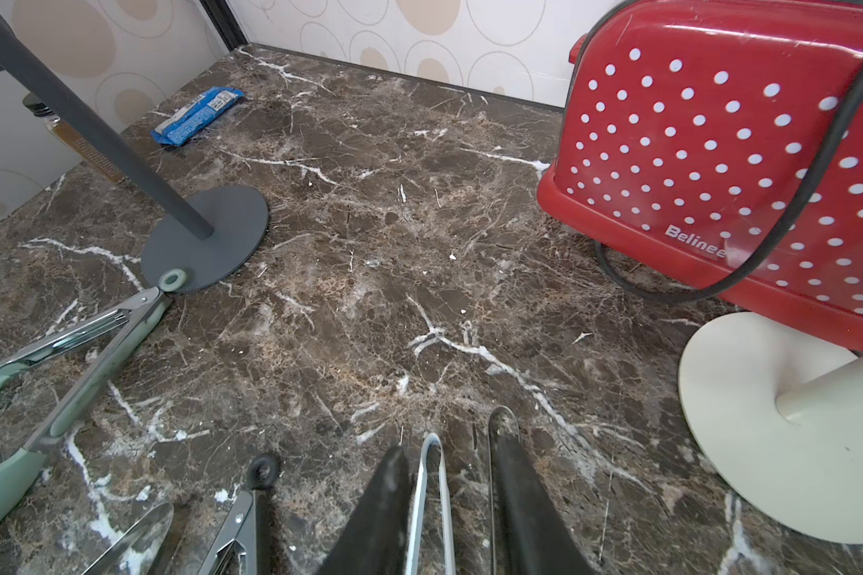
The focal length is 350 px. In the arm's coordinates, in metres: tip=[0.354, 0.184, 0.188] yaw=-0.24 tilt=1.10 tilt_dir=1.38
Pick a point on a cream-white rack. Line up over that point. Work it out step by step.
Cream-white rack: pixel (764, 480)
Spot straight below the gripper: (479, 504)
Error right in the image ≈ 0.184 m
Error up in the image ≈ 0.011 m
Image right, in the arm's axes = (cos(yaw), sin(yaw)) = (cos(-0.24), sin(-0.24)) = (0.971, -0.238)
Image up, in the arm's axes = (-sin(yaw), cos(yaw)) = (0.238, 0.971)
Move = error right · image right + error up · image up = 0.184 · (0.971, -0.238) + 0.011 · (0.238, 0.971) = (0.181, -0.033) m
Target = tip + move = (0.354, 0.184) + (0.181, -0.033) = (0.535, 0.151) m
Length of the move = √(0.181² + (-0.033)²) = 0.184 m
Lined up already (within 0.02 m)? 0.184 ≥ 0.02, so no
